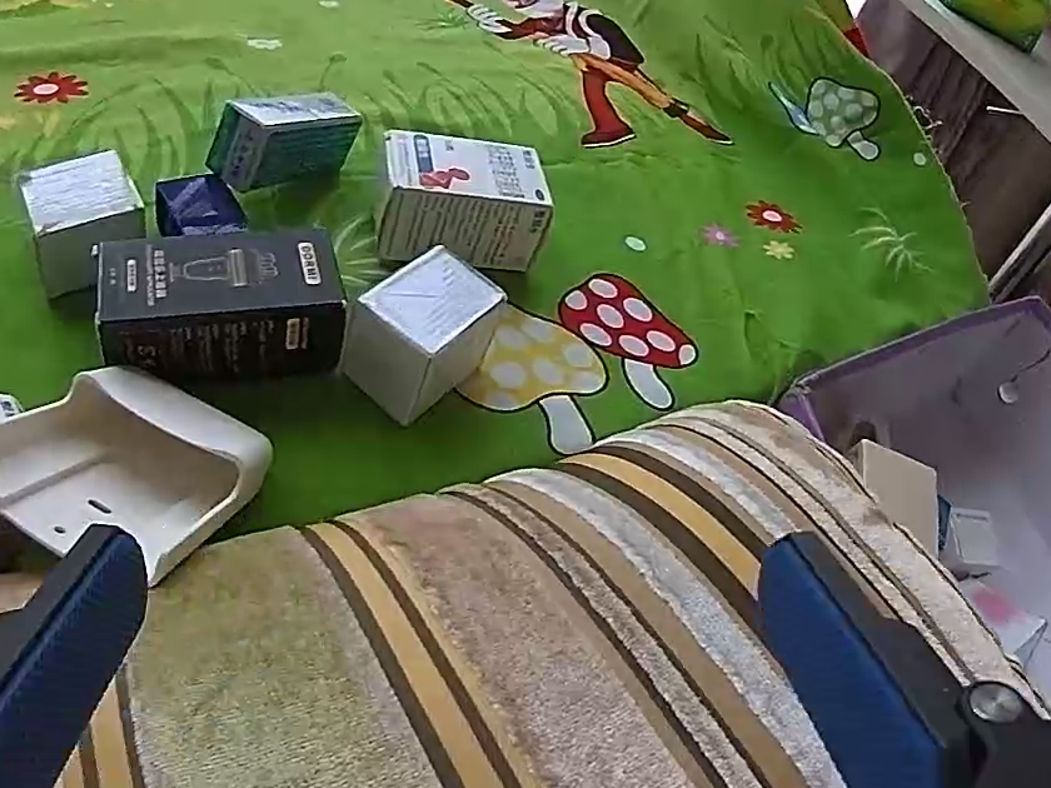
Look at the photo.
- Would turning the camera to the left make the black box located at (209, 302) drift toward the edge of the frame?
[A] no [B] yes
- [A]
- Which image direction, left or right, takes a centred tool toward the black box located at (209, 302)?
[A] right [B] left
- [B]
